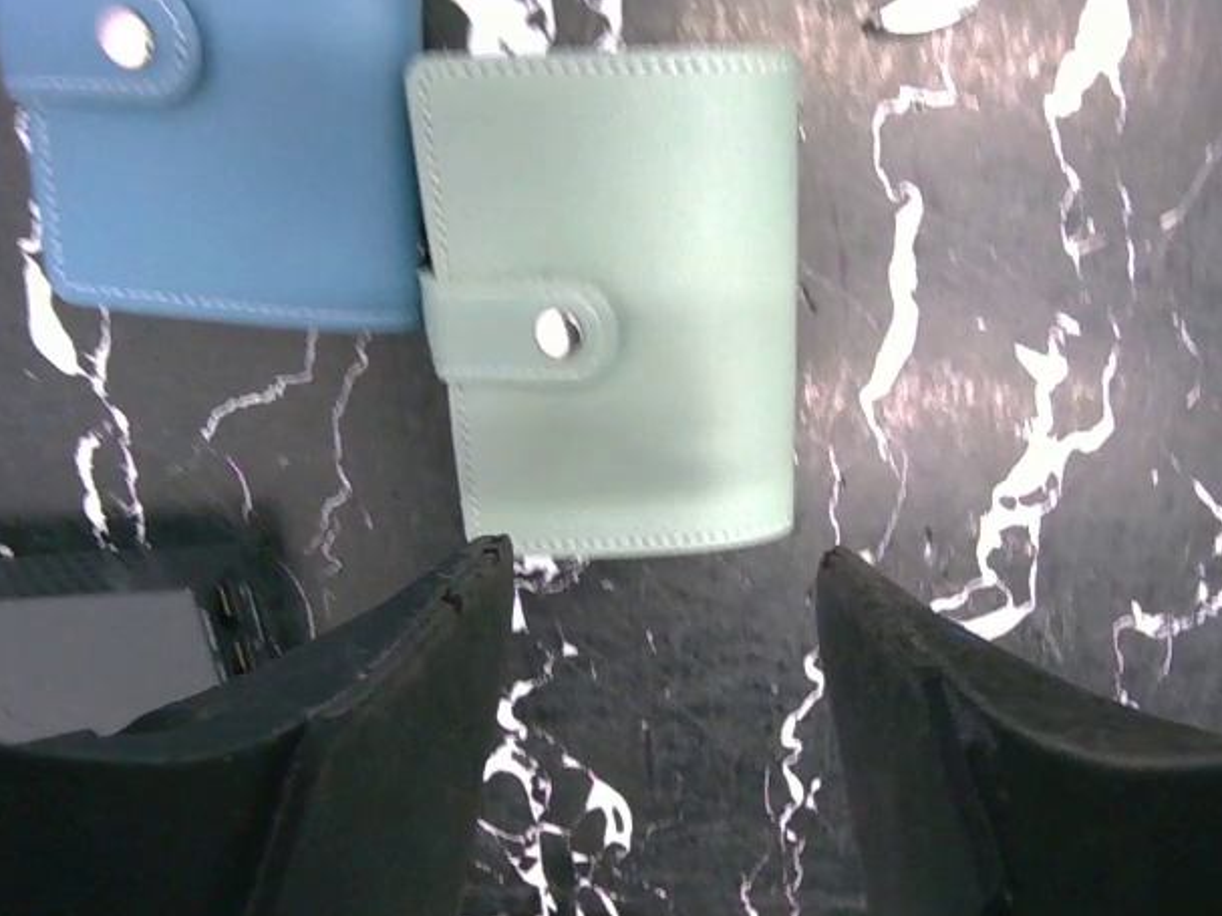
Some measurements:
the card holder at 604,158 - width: 7.7 cm
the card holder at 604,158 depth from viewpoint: 16.6 cm
